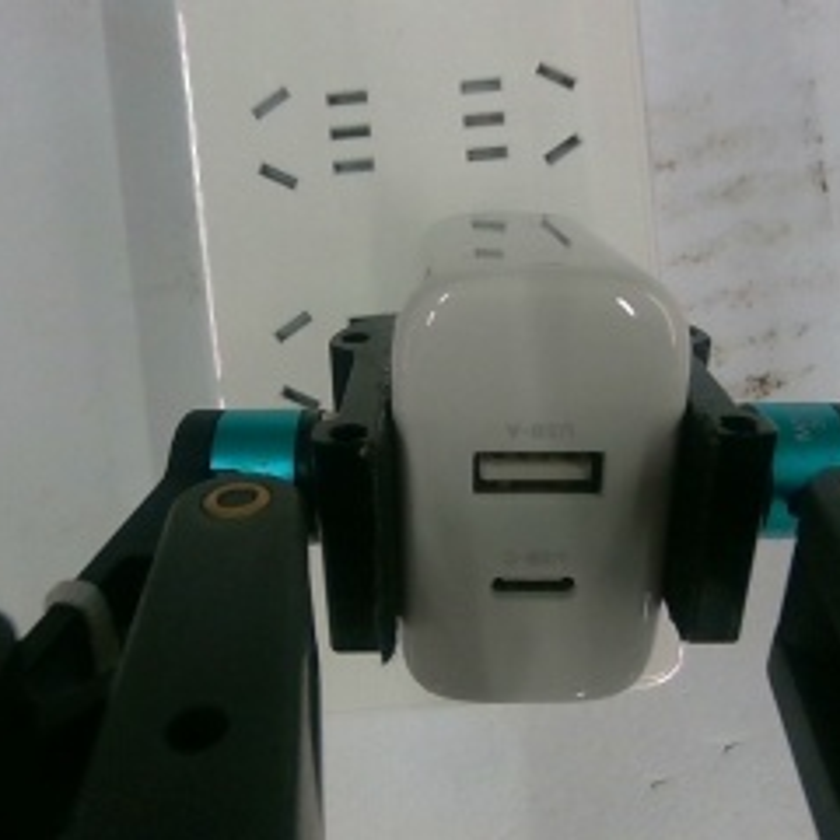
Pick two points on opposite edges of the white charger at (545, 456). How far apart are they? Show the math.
True size ~ 3.2 cm
Edge pixels: (404, 456), (673, 456)
Apparent size = 673 - 404 = 269 px
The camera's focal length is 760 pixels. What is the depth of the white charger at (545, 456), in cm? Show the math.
Distance from the camera = focal length * true size / apparent size = 760 * 3.2 / 269 = 9.0 cm
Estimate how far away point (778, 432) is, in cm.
8.9
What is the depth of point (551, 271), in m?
0.084
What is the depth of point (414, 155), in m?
0.143
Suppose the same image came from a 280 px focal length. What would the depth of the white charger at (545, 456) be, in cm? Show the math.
Distance from the camera = focal length * true size / apparent size = 280 * 3.2 / 269 = 3.3 cm
